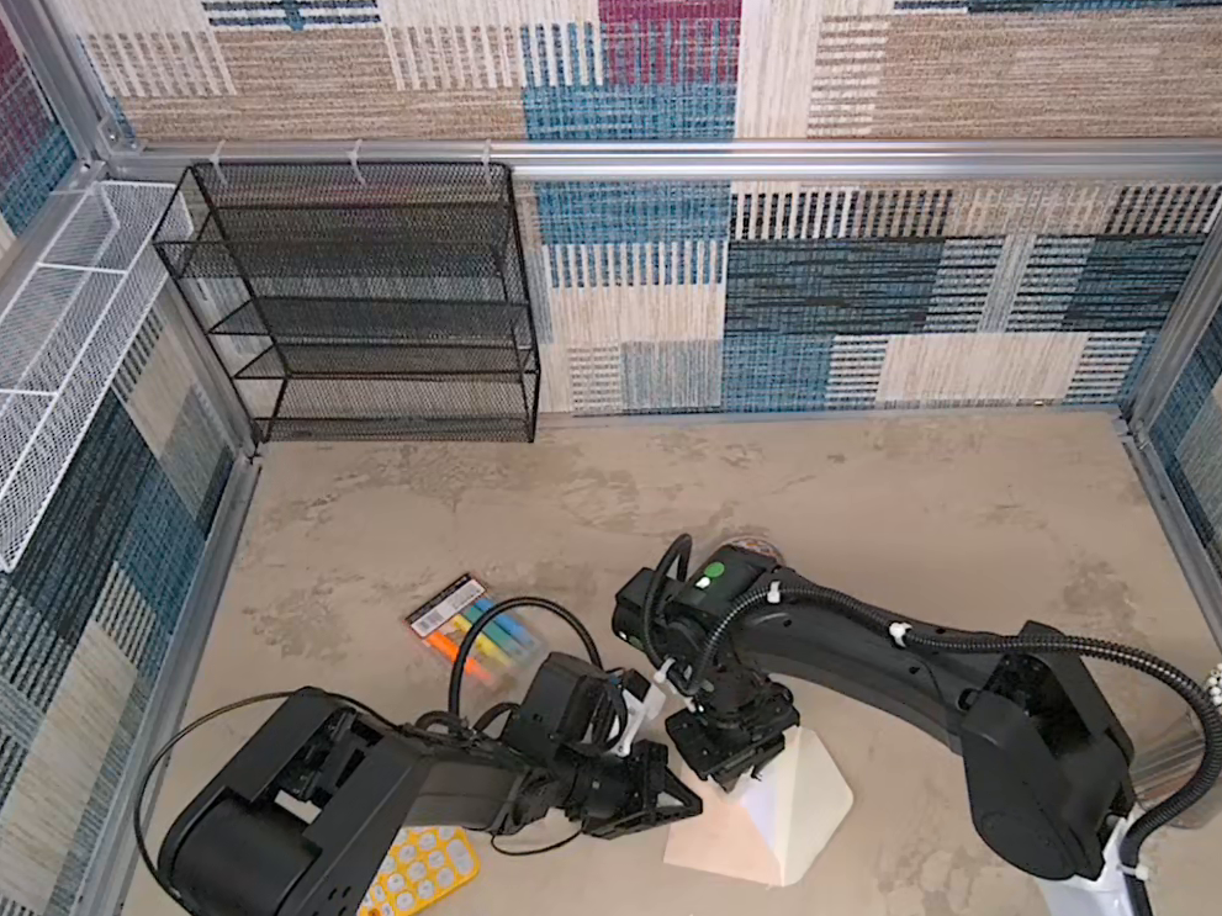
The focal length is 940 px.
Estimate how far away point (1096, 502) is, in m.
1.136
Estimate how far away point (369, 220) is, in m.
1.030
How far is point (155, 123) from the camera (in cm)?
93.9
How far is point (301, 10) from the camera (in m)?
0.851
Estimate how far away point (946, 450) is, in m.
1.190
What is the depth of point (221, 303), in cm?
110.3
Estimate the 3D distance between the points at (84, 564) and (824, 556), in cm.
77.5
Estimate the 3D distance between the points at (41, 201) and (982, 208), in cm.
95.3
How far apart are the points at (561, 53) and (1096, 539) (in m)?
0.803
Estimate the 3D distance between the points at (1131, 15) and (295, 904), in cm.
98.7
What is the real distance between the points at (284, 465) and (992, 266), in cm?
89.9
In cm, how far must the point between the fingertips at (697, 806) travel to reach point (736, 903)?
9.3
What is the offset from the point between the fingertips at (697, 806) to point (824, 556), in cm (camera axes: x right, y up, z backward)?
15.4, 23.1, -18.4
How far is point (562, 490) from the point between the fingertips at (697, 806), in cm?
43.4
